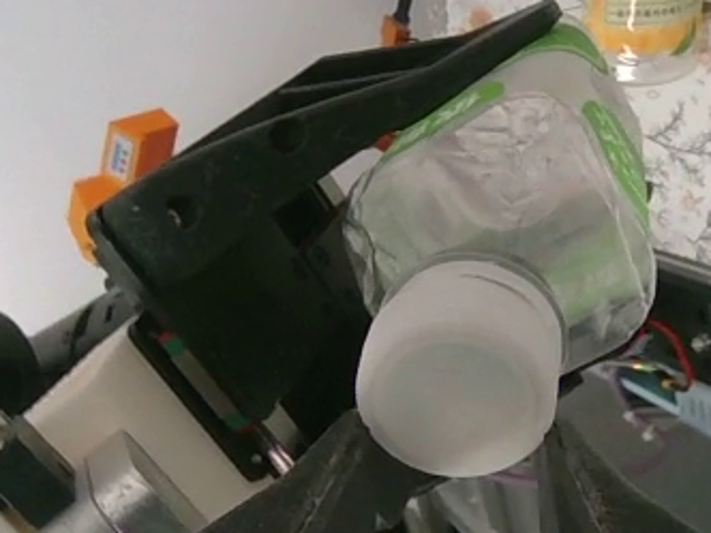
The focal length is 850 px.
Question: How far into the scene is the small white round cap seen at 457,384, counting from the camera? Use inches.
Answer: It's 5.0 inches away.

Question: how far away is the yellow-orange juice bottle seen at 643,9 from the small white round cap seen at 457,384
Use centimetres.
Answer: Estimated: 34.7 centimetres.

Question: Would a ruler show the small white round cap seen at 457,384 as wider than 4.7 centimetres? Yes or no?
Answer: no

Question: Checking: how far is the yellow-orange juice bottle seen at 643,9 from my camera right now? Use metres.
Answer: Depth: 0.419 metres.

